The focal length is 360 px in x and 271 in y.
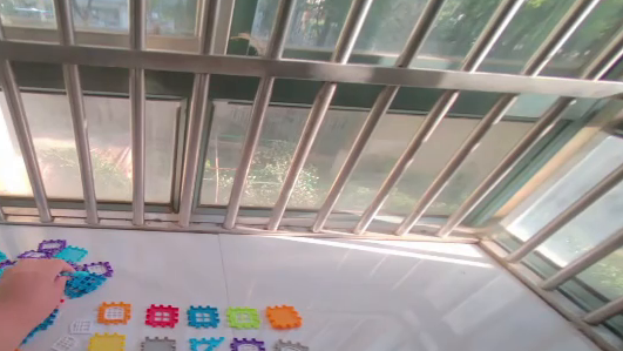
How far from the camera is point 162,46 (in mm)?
581

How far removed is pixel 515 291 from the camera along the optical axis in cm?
92.5

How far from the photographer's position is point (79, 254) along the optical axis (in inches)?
23.14

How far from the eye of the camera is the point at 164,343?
0.449m

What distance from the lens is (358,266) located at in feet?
3.214

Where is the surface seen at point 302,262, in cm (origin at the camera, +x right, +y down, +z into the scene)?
(-1.6, 28.7, 92.7)

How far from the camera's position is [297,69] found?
62.4 centimetres

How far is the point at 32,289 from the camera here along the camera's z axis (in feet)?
1.164

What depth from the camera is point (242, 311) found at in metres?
0.555

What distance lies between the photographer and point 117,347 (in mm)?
414
